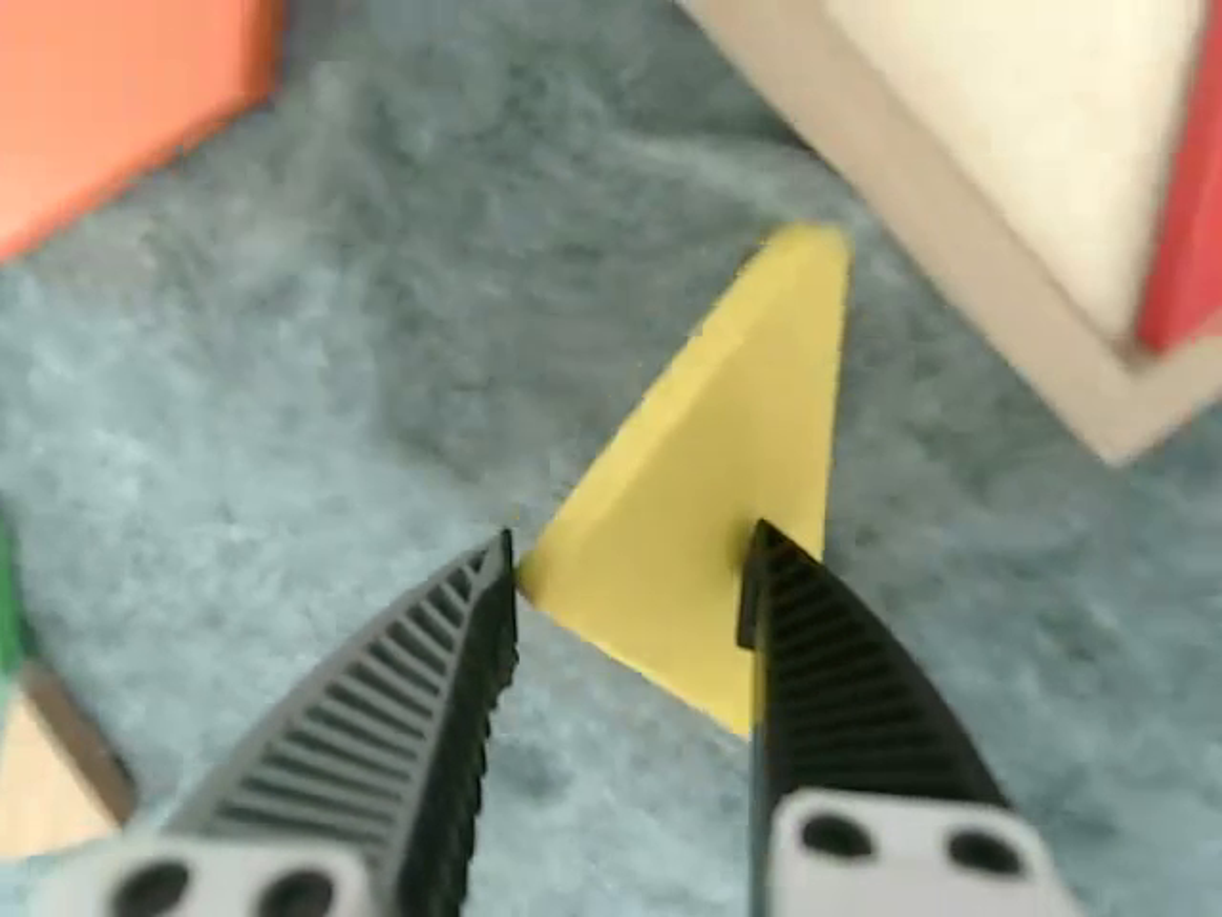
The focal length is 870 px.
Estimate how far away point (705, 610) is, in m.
0.120
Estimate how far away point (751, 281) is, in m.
0.111
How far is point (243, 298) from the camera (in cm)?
12.4
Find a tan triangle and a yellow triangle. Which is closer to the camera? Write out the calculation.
Tan triangle: at (52, 810), depth: about 14.6 cm
Yellow triangle: at (722, 447), depth: about 11.3 cm
Comparison: 11.3 < 14.6
Closer to the camera: yellow triangle
